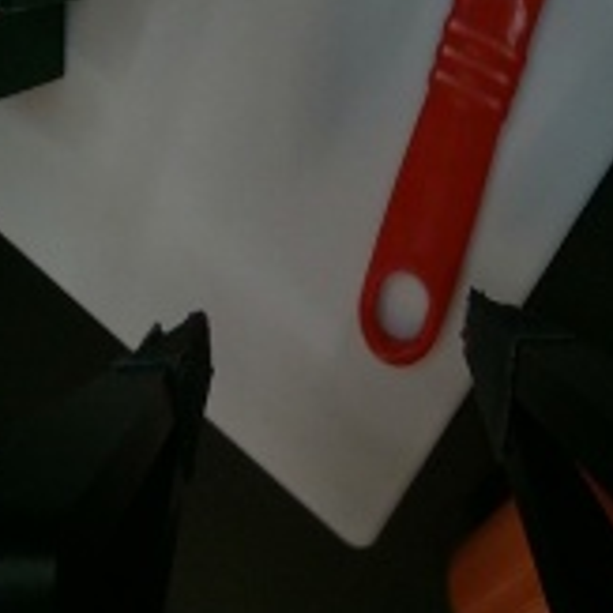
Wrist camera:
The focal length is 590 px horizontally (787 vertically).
Input: distance from camera to point x=283, y=159 (cm)? Number only.
Output: 18.9
Input: Camera-to-point x=163, y=129 range (cm)? Number only.
Output: 19.9
Input: Camera distance of point x=569, y=189 (cm)? Number only.
Output: 16.6
Input: Looking at this photo, would you say point x=272, y=129 is nearer to the camera than point x=253, y=471?
Output: yes
Input: distance camera point x=13, y=125
Measure in cm. Number only.
Output: 21.5
Input: How far away from the viewer does point x=272, y=235 sit (cm)? Number only.
Output: 19.7
